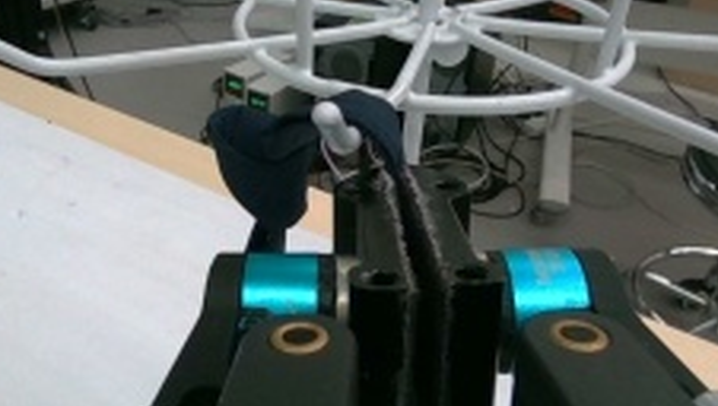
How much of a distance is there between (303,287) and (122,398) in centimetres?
26.5

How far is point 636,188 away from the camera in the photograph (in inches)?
73.52

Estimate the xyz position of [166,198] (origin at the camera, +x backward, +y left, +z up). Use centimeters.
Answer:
(-45.1, 12.7, 0.3)

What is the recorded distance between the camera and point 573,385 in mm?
64

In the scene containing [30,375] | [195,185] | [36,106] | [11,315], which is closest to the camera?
[30,375]

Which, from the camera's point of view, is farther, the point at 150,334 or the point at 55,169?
the point at 55,169

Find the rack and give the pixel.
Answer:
[414,30]

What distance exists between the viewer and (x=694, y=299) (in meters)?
1.37

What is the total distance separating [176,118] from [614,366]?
1971 millimetres

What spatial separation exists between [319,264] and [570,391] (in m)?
0.04

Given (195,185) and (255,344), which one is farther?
(195,185)

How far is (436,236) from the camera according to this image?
0.09 m

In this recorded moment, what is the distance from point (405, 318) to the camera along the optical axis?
0.272 ft

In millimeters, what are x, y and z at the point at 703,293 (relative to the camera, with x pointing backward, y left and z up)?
(-1422, -690, -182)

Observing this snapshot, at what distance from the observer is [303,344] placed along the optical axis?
7.3cm

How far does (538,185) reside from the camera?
175.1 centimetres

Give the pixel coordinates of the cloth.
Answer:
(262,163)

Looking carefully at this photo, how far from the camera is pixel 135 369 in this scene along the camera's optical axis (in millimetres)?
333
